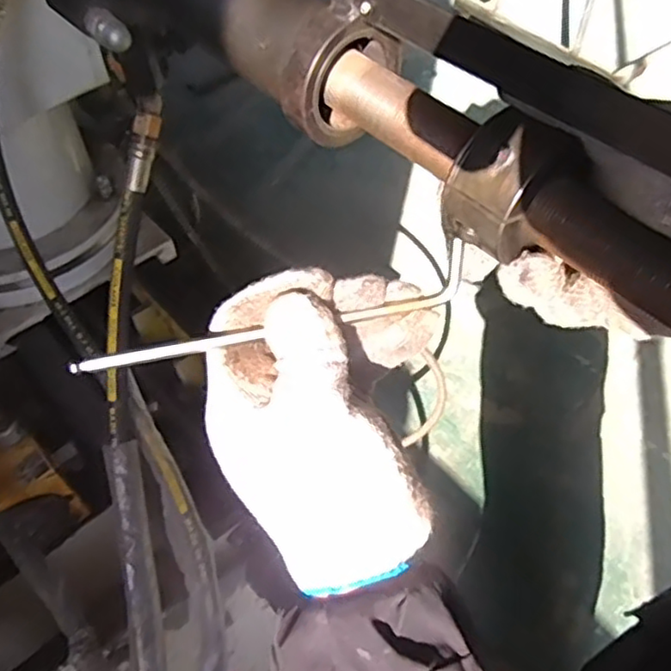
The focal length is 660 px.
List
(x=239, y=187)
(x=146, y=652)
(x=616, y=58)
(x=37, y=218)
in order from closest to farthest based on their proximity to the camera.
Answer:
(x=146, y=652), (x=37, y=218), (x=239, y=187), (x=616, y=58)

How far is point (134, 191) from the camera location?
1.989ft

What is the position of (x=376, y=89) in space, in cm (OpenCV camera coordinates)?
(2.1, -12.7, 33.8)

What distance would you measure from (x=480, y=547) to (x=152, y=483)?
39.98 inches

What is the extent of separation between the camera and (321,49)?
33.1 cm

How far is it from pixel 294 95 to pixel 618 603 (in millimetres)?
1347

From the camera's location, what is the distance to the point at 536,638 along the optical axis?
1.350m

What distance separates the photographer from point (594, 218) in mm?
273

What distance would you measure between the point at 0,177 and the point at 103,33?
0.348 m

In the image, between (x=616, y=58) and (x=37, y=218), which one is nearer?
(x=37, y=218)

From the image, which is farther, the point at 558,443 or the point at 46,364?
the point at 558,443

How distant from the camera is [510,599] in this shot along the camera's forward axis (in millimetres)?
1396

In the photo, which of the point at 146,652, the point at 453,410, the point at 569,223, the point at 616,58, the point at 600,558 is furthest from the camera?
the point at 616,58

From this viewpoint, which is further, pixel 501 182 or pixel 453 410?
pixel 453 410

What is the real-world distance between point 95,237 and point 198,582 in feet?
2.177

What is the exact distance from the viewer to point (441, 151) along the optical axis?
31.2cm

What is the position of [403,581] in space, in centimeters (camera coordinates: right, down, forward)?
(2.8, 10.3, 27.2)

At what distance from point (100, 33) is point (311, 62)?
22.0cm

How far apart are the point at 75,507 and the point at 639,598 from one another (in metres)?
1.129

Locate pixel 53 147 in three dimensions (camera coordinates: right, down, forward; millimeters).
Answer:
(-449, -300, 1052)

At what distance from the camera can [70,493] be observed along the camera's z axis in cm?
105.4

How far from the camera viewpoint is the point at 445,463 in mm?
1527

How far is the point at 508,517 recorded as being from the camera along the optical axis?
4.815ft
